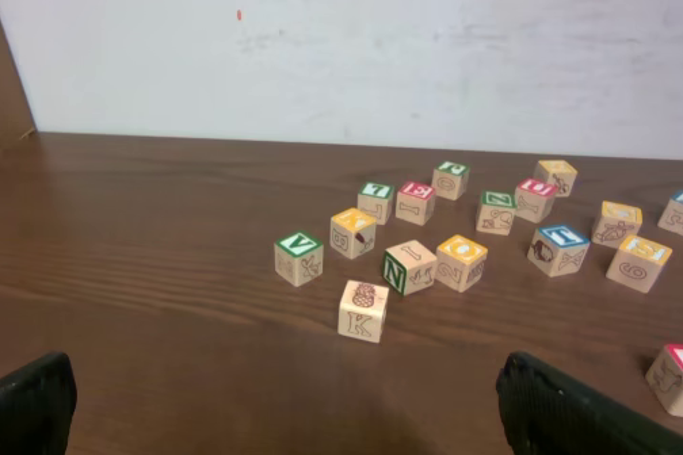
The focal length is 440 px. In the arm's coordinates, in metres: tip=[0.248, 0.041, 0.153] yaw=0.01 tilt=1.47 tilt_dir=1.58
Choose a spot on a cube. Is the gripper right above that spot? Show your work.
Cube: at (641, 256)
Spot straight below the gripper: below the image
Error right in the image ≈ 0.277 m
Error up in the image ≈ 0.210 m
Image right, in the arm's axes = (cos(yaw), sin(yaw)) = (cos(0.01), sin(0.01)) = (1.000, 0.010)
Image up, in the arm's axes = (-sin(yaw), cos(yaw)) = (-0.010, 1.000)
Move = error right × image right + error up × image up = 0.277 × (1.000, 0.010) + 0.210 × (-0.010, 1.000) = (0.275, 0.213) m
New position = tip + move = (0.248, 0.041) + (0.275, 0.213) = (0.523, 0.254) m
Distance to move = √(0.275² + 0.213²) = 0.348 m
Lined up (within 0.02 m)? 0.348 ≥ 0.02, so no
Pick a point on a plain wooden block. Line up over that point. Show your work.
Plain wooden block: at (409, 260)
Spot straight below the gripper: below the image
Error right in the image ≈ 0.097 m
Error up in the image ≈ 0.211 m
Image right, in the arm's axes = (cos(yaw), sin(yaw)) = (cos(0.01), sin(0.01)) = (1.000, 0.010)
Image up, in the arm's axes = (-sin(yaw), cos(yaw)) = (-0.010, 1.000)
Move = error right × image right + error up × image up = 0.097 × (1.000, 0.010) + 0.211 × (-0.010, 1.000) = (0.095, 0.212) m
New position = tip + move = (0.248, 0.041) + (0.095, 0.212) = (0.343, 0.253) m
Distance to move = √(0.095² + 0.212²) = 0.232 m
Lined up to begin with (within 0.02 m)? 0.232 ≥ 0.02, so no
